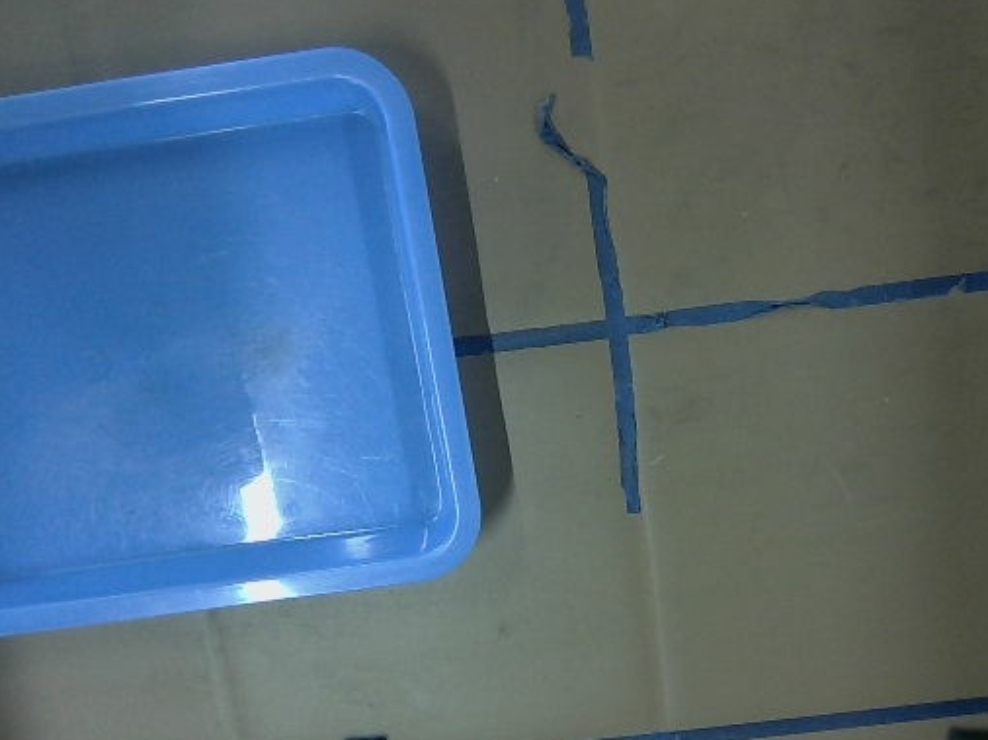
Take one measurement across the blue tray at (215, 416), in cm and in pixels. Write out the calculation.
Actual span: about 26.1 cm
Edges: (156, 75), (227, 604)
Apparent span = sqrt((227 - 156)^2 + (604 - 75)^2) = 534 px
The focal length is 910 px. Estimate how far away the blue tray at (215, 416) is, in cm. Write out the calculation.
Distance from the camera = focal length * actual span / apparent span = 910 * 26.1 / 534 = 44.5 cm
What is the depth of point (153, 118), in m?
0.438
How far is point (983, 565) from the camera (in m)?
0.496
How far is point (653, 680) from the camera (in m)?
0.508
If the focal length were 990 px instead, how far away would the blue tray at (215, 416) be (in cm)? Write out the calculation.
Distance from the camera = focal length * actual span / apparent span = 990 * 26.1 / 534 = 48.4 cm
